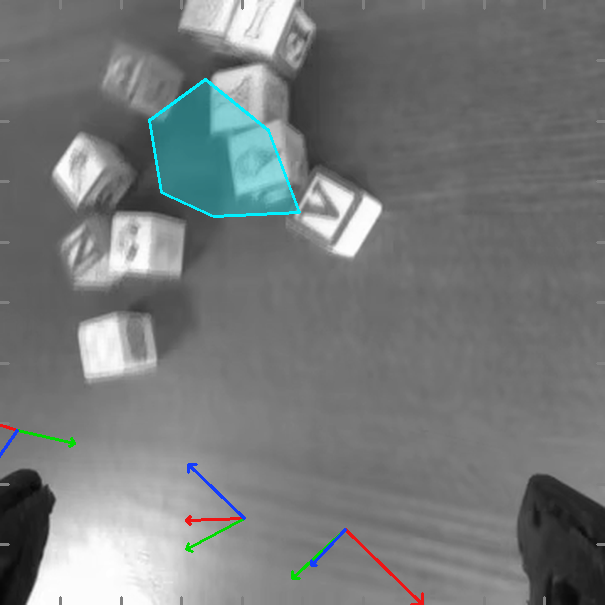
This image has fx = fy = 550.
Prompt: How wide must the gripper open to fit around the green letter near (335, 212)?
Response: 39 millimeters

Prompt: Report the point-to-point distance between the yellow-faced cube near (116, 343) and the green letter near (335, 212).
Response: 144 millimeters

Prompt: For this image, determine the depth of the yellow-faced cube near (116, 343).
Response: 305 millimeters

